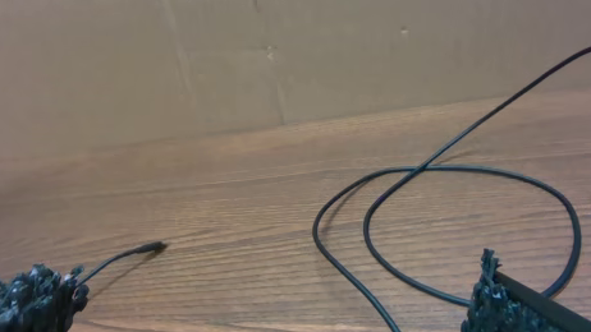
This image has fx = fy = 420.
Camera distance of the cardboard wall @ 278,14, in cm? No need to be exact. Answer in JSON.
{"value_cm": 58}
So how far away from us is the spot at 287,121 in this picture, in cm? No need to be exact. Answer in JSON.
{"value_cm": 66}
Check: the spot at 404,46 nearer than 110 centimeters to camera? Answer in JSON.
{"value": true}
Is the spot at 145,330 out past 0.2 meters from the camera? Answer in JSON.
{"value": true}
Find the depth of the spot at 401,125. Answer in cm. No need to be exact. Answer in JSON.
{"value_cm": 56}
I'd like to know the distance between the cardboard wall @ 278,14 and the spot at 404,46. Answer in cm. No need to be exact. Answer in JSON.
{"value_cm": 18}
